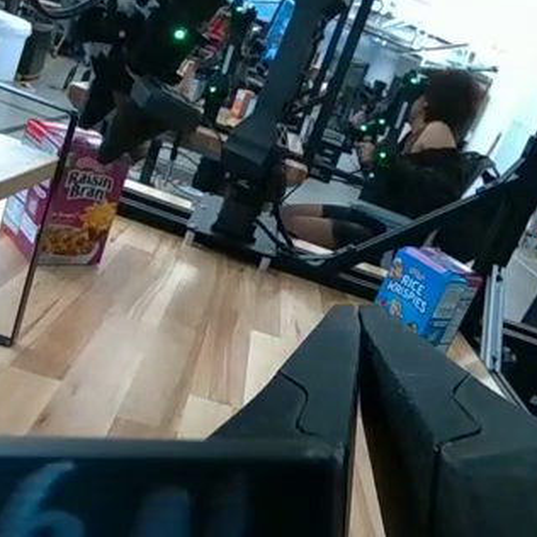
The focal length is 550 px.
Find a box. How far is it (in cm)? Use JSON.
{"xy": [432, 284], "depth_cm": 57.7}
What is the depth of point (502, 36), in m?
4.722
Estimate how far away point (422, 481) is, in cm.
6.6
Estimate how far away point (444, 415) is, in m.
0.064
